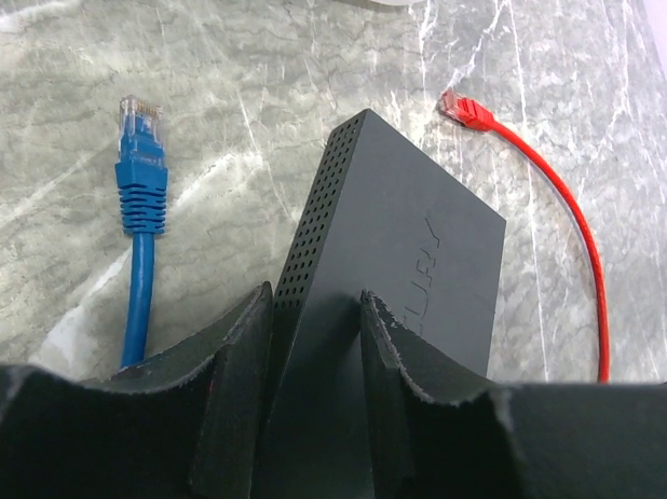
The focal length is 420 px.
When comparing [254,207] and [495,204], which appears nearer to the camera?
[254,207]

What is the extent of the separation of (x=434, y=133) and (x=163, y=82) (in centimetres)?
14.5

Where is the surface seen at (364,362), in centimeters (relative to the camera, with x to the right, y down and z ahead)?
(0.9, 3.4, 12.7)

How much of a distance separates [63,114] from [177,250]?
0.053 meters

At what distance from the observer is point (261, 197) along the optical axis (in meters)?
0.164

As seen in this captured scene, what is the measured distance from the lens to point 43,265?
0.390ft

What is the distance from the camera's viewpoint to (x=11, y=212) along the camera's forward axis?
0.383 ft

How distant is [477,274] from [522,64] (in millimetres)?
207

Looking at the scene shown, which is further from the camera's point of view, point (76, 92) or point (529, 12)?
point (529, 12)

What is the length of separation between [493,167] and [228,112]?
0.175m

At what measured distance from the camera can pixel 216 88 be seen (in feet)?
0.526

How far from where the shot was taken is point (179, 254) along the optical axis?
14.2cm

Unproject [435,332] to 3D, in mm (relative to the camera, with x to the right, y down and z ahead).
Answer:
(42, 34, 172)

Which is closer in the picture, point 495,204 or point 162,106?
point 162,106

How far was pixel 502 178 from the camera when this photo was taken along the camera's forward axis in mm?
269

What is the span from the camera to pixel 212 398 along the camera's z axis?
74mm

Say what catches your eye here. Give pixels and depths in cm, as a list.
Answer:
- blue plug (141, 161): 12.8 cm
- switch (400, 235): 17.1 cm

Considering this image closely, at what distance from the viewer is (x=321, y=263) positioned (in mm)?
146
